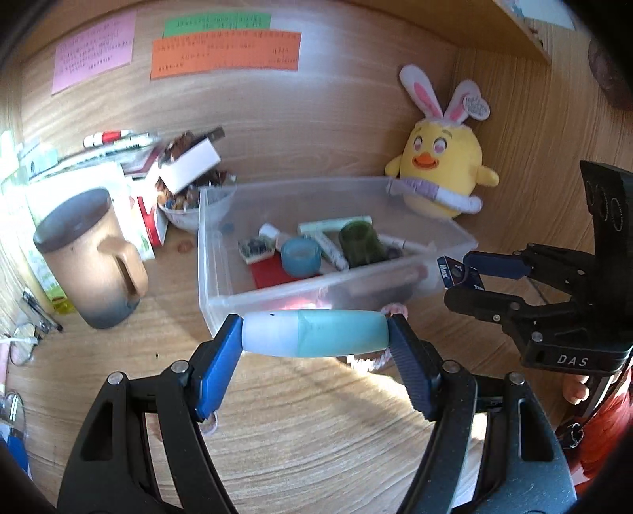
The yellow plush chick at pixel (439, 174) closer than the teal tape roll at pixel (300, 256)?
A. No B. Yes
A
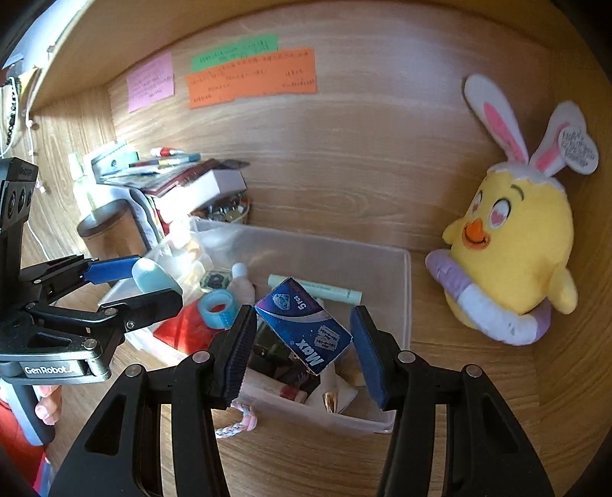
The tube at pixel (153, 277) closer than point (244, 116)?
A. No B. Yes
B
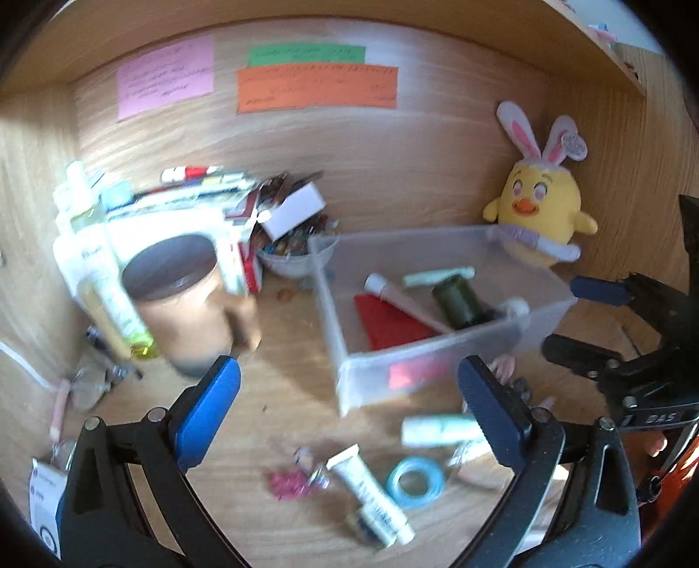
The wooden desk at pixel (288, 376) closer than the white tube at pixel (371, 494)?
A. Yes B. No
B
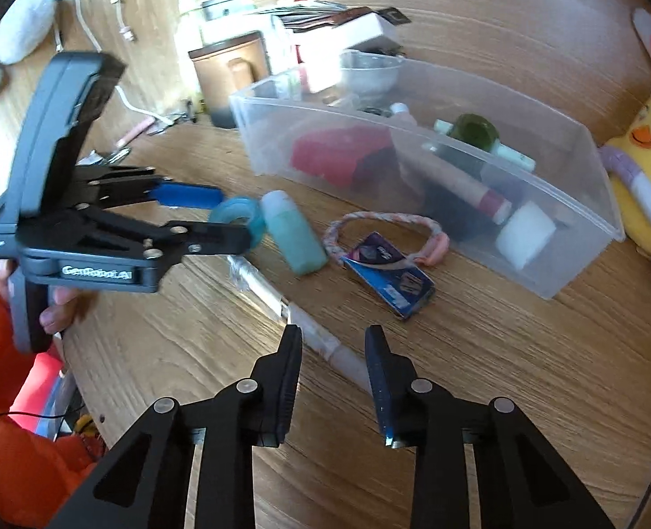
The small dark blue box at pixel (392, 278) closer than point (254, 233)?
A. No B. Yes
B
